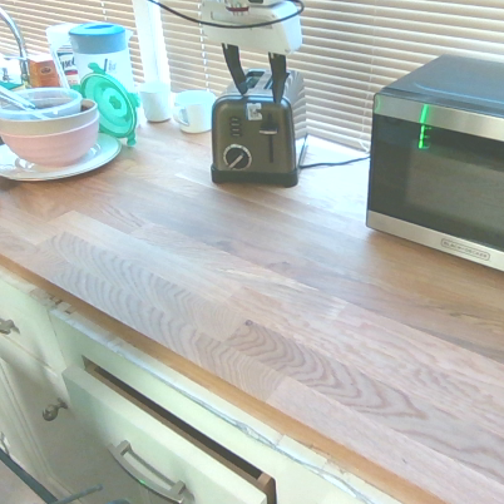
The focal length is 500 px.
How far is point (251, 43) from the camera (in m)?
0.816
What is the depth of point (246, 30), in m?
0.808
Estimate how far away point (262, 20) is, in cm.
77.7
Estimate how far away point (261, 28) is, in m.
0.784
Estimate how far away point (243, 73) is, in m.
0.897
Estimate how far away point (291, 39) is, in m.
0.764
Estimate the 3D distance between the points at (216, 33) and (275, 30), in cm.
14.2
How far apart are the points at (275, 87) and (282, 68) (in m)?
0.036
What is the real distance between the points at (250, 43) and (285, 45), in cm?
7.9
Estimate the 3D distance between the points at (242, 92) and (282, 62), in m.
0.123
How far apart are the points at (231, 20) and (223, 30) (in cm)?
3.0
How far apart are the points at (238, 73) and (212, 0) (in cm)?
12.7
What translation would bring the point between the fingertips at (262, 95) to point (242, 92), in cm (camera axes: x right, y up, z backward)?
-3.8, 1.0, -1.3
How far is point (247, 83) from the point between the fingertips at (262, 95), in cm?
4.2
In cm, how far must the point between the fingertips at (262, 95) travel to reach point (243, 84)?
4.3
